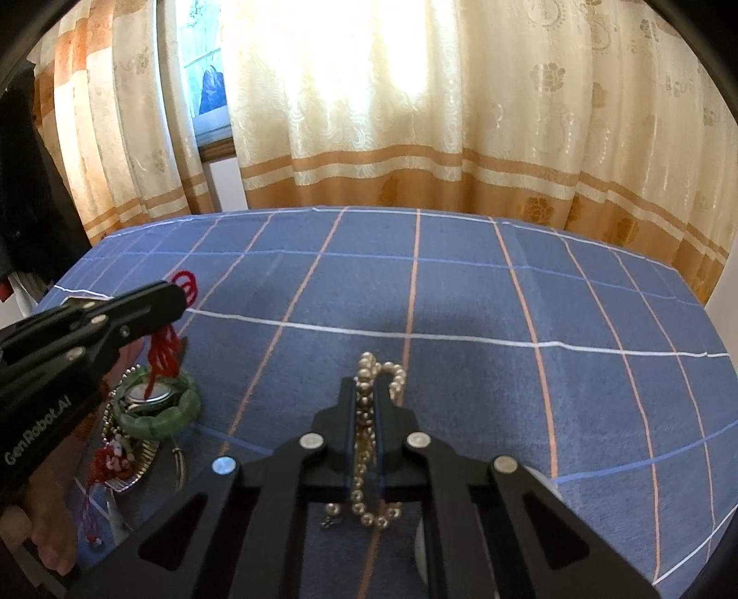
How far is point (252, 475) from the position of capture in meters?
0.065

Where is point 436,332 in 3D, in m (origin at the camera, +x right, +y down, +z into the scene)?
(0.050, 0.011, 0.181)

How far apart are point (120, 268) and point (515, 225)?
52.9 cm

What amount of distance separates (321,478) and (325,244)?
23.2 cm

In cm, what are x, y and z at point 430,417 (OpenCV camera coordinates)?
(3.7, 5.4, 13.8)

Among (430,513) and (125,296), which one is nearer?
(430,513)

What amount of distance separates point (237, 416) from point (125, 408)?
7.3 cm

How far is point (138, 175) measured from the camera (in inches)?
21.85

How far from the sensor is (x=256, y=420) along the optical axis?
0.468ft

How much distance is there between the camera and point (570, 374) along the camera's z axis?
0.470 ft

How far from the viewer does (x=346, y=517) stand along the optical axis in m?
0.104

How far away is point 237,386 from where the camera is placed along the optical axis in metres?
0.160

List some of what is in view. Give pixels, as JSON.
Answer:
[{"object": "cord", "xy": [163, 353]}, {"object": "white ring", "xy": [543, 483]}, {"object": "pearl necklace", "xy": [369, 367]}, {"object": "green jade bangle", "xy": [158, 415]}]

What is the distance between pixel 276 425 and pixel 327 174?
0.588 meters

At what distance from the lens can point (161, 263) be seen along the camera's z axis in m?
0.285

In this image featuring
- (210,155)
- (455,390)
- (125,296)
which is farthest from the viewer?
(210,155)

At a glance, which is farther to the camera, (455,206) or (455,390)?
(455,206)

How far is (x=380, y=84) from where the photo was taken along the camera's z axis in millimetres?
445
